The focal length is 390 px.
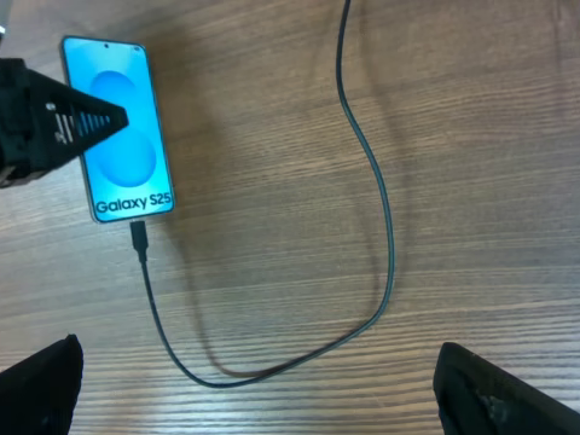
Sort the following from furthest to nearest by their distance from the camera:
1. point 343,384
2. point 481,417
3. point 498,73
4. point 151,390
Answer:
point 151,390 → point 343,384 → point 498,73 → point 481,417

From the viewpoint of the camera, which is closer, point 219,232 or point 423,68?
point 423,68

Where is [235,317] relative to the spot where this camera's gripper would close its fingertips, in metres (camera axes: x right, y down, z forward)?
(-0.040, 0.052, 0.243)

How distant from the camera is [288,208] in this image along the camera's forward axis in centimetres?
32.2

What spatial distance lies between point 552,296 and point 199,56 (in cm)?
32.8

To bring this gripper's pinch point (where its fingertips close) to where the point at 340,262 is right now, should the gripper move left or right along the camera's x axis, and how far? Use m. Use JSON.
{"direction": "right", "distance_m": 0.047}

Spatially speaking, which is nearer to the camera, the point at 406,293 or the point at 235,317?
the point at 406,293

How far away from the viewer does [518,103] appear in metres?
0.29

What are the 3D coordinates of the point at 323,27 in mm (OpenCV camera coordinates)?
(25, -148, 307)

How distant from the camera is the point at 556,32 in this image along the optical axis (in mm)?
281

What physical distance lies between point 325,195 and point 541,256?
0.16 metres

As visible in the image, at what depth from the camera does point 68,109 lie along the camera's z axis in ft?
0.84

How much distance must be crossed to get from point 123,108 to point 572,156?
1.071 feet

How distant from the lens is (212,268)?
33.7 centimetres

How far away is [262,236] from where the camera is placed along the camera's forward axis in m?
0.33

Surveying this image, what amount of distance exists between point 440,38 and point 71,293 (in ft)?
1.27

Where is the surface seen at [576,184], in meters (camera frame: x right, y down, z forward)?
(0.198, -0.023, 0.286)

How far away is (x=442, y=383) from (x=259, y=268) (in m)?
0.24

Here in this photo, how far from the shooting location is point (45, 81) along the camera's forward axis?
0.24 m

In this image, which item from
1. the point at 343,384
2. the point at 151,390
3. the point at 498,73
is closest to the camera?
the point at 498,73

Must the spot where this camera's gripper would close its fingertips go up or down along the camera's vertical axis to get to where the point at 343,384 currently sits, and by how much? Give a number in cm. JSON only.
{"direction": "down", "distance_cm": 10.3}

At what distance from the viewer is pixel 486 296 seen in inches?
11.87

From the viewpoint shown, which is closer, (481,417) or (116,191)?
(481,417)

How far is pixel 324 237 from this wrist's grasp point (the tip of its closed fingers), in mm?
227

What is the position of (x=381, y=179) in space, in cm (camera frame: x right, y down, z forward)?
(6.9, -2.9, 30.7)

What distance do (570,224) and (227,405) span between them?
11.99 inches

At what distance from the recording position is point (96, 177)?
293mm
